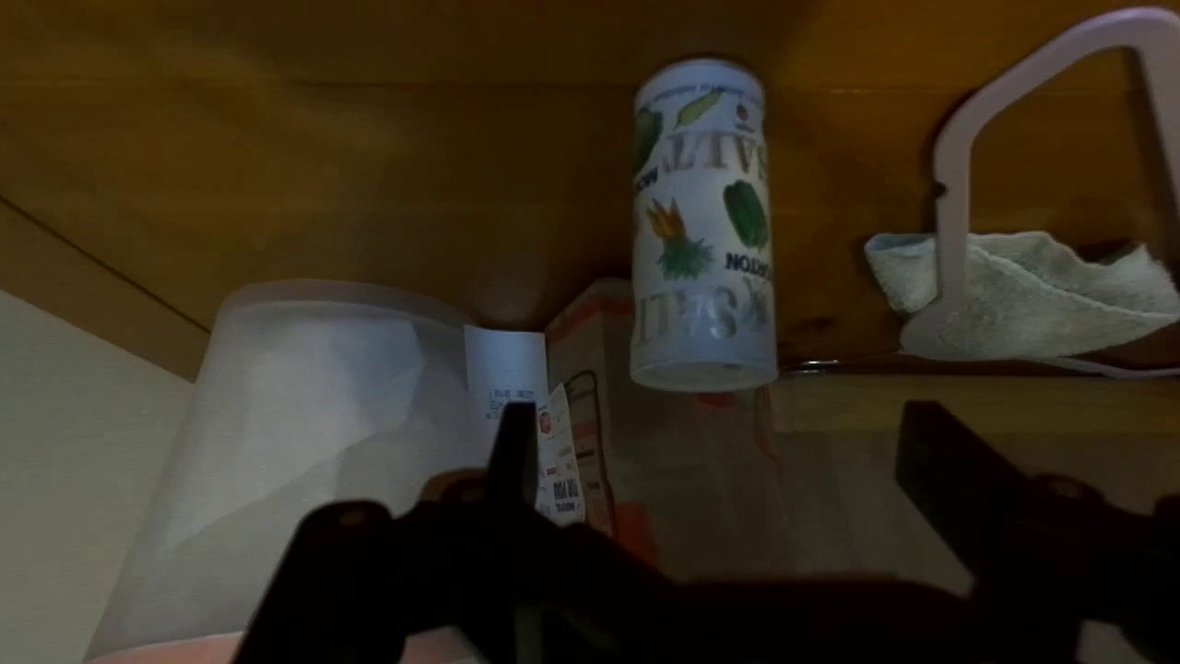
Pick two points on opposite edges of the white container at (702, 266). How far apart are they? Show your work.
True span: about 3.8 cm
Opposite edges: (635, 225), (770, 225)
Span in pixels = 770 - 635 = 135 px
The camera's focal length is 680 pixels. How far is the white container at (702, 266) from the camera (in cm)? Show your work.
Distance = focal length * true span / span in pixels = 680 * 3.8 / 135 = 19.1 cm
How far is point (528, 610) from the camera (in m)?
0.095
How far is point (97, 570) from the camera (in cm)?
54.3
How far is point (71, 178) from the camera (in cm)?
27.0
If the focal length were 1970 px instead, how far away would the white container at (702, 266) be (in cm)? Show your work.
Distance = focal length * true span / span in pixels = 1970 * 3.8 / 135 = 55.5 cm
